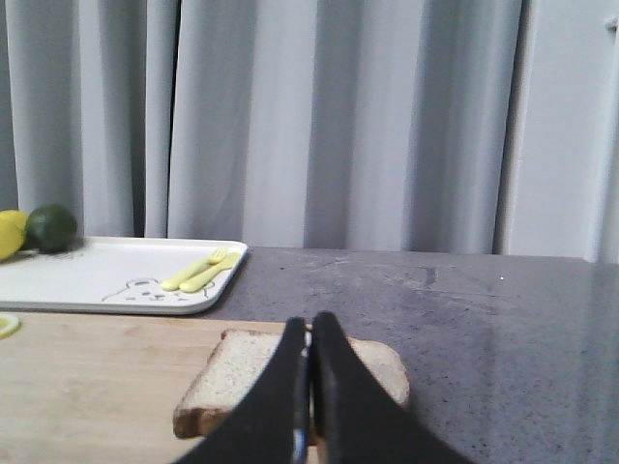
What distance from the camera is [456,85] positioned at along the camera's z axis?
0.746 m

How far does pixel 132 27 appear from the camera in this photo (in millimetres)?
747

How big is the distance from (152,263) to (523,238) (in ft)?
1.807

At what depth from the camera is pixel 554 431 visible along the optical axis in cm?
31.1

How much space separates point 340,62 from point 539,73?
288 millimetres

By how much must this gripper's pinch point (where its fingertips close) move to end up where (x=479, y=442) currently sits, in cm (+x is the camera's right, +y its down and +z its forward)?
(10.5, 10.6, 18.4)

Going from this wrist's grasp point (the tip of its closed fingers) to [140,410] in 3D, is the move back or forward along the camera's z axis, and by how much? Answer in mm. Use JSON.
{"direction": "forward", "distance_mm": 184}

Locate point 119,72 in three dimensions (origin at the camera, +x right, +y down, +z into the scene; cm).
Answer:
(-29.0, -23.1, 74.5)

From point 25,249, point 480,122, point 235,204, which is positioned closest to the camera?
point 25,249

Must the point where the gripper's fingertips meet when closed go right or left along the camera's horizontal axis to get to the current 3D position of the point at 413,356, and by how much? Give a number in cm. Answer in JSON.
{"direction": "right", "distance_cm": 8.9}

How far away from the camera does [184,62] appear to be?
0.725 m

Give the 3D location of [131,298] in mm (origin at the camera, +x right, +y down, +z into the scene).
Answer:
(-191, 84, 522)

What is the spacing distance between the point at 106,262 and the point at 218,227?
21.0 cm

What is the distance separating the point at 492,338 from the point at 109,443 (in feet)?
1.104

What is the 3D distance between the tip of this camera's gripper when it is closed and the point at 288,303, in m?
0.415

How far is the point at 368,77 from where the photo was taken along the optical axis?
2.427 ft

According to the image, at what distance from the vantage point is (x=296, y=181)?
0.766 m

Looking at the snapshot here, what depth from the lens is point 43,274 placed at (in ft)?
1.936

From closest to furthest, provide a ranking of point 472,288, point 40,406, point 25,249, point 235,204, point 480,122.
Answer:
point 40,406
point 472,288
point 25,249
point 480,122
point 235,204

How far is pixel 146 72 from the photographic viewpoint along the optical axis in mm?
735

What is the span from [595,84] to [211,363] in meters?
0.665

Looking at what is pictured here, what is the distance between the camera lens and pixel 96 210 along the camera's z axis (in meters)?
0.792

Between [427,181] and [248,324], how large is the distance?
44.8cm

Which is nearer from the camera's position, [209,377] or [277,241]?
[209,377]

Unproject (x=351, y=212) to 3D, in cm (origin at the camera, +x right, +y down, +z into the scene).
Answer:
(7.4, -1.5, 78.6)

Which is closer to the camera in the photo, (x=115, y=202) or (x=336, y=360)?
(x=336, y=360)
